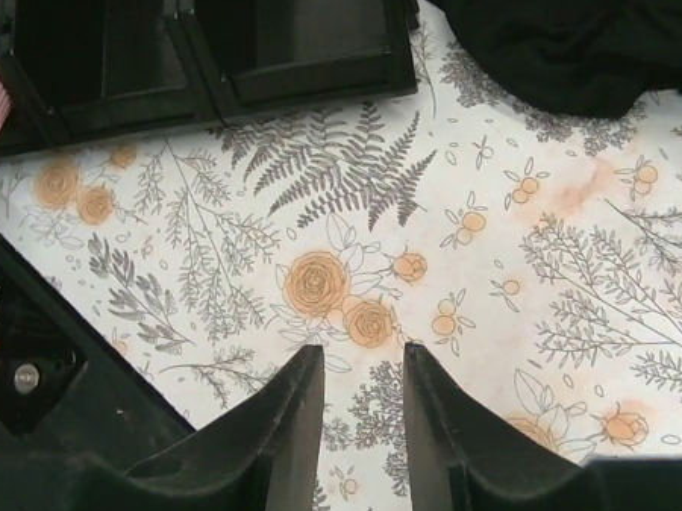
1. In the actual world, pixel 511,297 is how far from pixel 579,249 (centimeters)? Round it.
4cm.
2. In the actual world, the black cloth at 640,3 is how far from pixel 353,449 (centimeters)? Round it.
27cm.
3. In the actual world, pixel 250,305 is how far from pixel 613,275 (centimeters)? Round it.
21cm.
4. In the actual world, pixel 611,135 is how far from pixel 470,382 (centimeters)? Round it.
16cm.
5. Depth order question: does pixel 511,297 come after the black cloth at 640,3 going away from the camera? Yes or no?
Yes.
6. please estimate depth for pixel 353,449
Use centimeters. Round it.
32cm.
